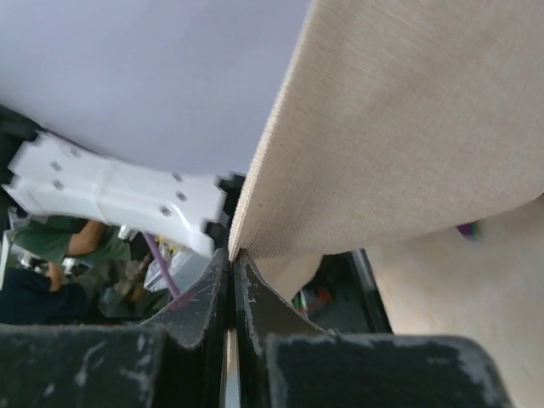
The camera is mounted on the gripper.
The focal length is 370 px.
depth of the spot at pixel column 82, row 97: 22.4 inches
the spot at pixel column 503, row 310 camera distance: 10.3 inches
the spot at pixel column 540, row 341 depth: 9.4 inches
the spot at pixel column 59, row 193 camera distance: 12.6 inches
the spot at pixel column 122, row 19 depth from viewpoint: 19.6 inches
